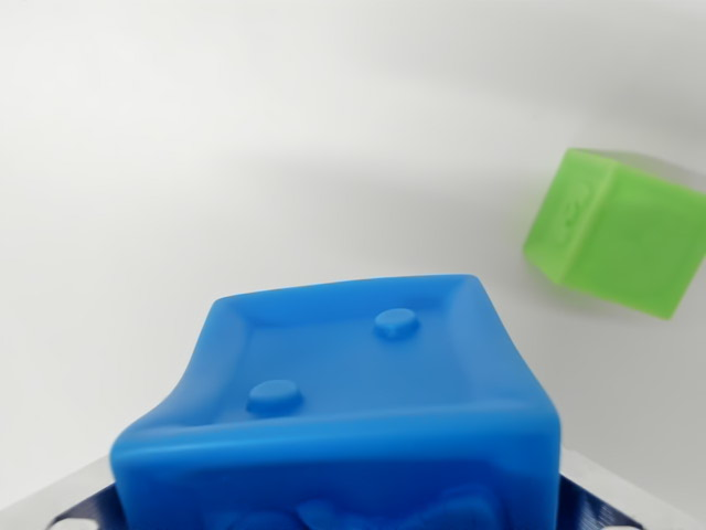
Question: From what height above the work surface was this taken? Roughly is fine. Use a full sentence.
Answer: The camera is 278 millimetres above the work surface.

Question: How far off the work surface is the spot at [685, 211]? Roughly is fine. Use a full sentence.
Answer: The spot at [685, 211] is 52 millimetres above the work surface.

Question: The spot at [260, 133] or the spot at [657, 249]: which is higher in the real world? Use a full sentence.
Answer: The one that's higher is the spot at [657, 249].

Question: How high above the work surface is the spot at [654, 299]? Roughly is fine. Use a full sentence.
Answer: Relative to the work surface, the height of the spot at [654, 299] is 52 millimetres.

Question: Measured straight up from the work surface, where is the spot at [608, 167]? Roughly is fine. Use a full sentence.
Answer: Measured up from the work surface, the spot at [608, 167] is at 48 millimetres.

